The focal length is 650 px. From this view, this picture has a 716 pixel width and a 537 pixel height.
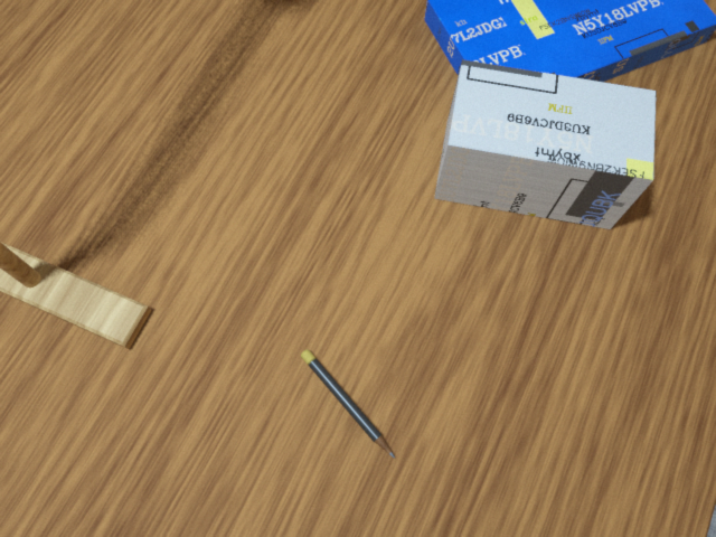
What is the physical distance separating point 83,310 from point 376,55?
294 mm

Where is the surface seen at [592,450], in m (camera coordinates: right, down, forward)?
(0.148, 0.115, 0.409)

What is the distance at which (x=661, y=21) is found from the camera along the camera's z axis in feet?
1.66

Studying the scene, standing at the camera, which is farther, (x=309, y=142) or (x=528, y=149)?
(x=309, y=142)

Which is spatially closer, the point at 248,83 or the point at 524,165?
the point at 524,165

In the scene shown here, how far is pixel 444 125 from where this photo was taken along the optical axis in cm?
49.6

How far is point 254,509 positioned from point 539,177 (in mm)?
275

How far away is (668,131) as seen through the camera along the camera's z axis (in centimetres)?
49.7

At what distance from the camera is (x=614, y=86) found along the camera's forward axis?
0.42 metres

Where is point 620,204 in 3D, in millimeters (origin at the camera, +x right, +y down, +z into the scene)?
(174, -43, 431)

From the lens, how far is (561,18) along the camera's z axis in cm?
50.5

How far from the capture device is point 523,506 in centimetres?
39.7

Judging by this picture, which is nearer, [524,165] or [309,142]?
[524,165]

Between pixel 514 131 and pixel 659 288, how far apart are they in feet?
0.51

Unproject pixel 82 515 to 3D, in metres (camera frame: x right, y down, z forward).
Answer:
(-0.167, 0.149, 0.392)

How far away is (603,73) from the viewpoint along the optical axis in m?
0.50

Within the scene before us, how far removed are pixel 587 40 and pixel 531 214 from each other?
148 millimetres

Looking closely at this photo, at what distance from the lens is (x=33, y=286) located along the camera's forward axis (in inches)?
17.00

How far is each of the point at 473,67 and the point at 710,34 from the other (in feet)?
0.76

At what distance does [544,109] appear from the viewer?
0.41 meters

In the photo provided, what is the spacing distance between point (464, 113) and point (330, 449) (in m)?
0.23
